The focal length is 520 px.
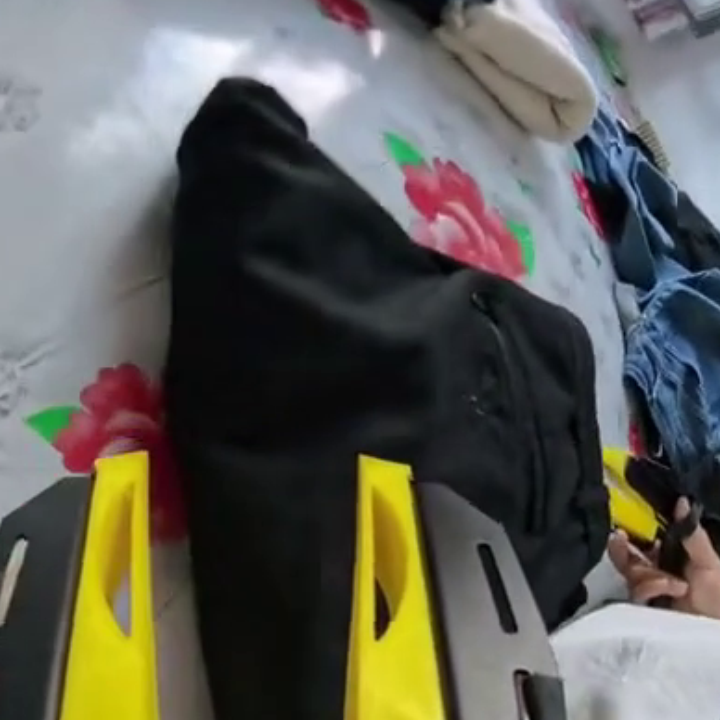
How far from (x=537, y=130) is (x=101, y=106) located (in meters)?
0.687

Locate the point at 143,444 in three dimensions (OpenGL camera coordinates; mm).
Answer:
(-101, -38, -229)

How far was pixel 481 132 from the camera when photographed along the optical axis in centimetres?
64.0

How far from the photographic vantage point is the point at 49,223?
22.2cm

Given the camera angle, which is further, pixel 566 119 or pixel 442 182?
pixel 566 119

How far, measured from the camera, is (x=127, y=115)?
27.1 centimetres

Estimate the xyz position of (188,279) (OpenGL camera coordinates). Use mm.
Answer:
(-78, 39, -233)

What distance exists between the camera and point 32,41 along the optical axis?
0.237 m

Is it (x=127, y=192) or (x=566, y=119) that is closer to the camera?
(x=127, y=192)

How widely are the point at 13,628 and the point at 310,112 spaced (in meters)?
0.409

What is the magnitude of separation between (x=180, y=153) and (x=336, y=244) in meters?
0.093

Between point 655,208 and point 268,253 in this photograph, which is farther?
point 655,208

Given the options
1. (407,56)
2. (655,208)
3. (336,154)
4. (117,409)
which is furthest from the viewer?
(655,208)

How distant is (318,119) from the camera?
0.397 metres

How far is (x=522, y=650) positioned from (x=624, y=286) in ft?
3.273

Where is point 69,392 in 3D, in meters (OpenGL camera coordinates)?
(-0.129, -0.011, -0.209)

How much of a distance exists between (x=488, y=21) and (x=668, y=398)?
0.676m

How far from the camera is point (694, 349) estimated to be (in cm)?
92.0

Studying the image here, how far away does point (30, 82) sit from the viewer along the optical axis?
0.760ft

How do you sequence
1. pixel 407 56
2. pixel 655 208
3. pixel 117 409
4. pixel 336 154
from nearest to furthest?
pixel 117 409 → pixel 336 154 → pixel 407 56 → pixel 655 208

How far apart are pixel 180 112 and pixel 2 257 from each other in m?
0.155

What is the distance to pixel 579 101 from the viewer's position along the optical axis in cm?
70.9

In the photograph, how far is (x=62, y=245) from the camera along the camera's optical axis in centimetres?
22.4
